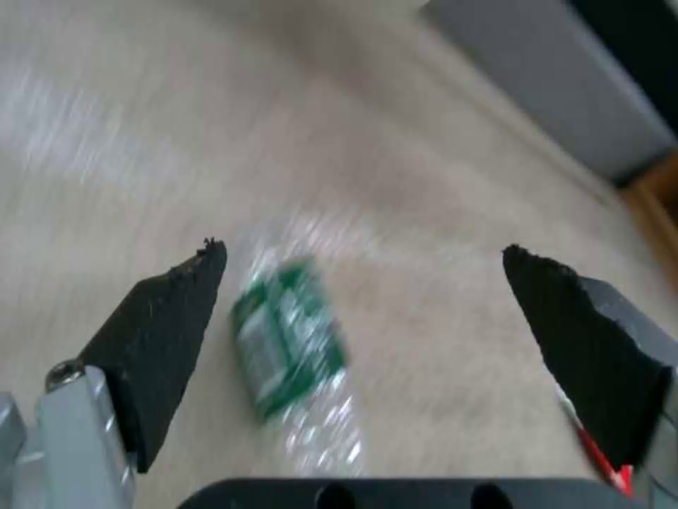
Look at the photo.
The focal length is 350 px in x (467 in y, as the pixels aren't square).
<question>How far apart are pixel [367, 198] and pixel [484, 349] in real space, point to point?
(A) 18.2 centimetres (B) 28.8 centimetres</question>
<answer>A</answer>
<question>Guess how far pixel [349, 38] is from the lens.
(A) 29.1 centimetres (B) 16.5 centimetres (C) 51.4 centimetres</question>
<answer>C</answer>
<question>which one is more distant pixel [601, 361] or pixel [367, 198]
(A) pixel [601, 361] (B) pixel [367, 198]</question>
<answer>B</answer>
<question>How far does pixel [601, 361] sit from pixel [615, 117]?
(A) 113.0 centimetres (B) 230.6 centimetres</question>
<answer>A</answer>
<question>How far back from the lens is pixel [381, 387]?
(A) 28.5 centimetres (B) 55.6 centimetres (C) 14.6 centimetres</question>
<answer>A</answer>
